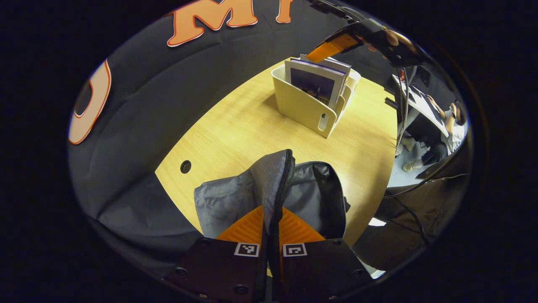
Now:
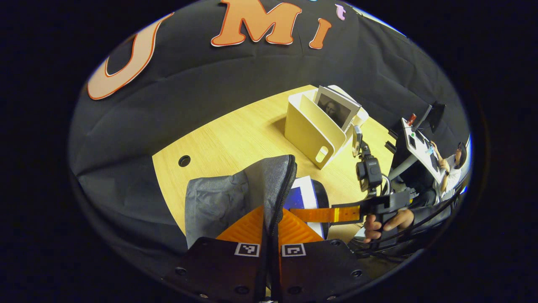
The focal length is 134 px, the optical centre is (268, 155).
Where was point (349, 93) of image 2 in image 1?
[335, 57]
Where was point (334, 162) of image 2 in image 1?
[339, 127]
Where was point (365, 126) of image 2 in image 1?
[359, 86]
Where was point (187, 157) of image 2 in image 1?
[187, 162]
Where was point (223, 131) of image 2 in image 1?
[215, 124]
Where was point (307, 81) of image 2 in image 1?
[287, 54]
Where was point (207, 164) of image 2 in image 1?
[209, 163]
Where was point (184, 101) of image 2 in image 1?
[164, 107]
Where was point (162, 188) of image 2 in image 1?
[174, 200]
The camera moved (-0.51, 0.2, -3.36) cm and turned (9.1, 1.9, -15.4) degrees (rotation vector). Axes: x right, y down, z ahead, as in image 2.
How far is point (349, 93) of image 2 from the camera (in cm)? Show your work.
In image 1: (335, 57)
Lens distortion: too large to triangulate
Depth ≈ 85.0 cm
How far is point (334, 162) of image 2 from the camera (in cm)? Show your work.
In image 1: (339, 127)
Lens distortion: too large to triangulate
Depth ≈ 47.4 cm
